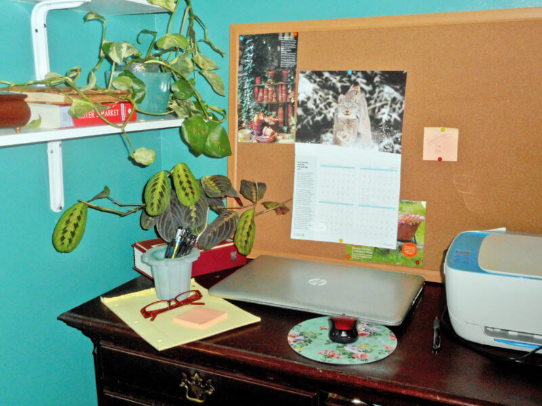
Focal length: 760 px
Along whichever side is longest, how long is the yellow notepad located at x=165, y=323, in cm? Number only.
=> 29.4
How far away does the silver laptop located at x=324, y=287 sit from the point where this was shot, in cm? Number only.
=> 151.7
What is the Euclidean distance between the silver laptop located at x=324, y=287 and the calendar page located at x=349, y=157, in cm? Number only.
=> 31.9
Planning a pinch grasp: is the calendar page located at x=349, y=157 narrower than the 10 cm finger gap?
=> no
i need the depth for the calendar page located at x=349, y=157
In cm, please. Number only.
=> 167.3
